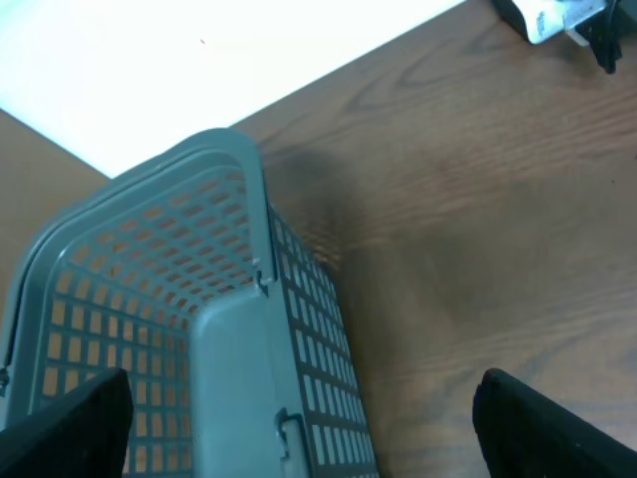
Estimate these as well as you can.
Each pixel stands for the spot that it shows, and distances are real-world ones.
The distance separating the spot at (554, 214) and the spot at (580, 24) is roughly 204 mm.
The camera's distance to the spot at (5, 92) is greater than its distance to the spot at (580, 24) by 210 mm.
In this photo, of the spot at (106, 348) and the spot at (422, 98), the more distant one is the spot at (422, 98).
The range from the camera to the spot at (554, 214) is 507 mm.
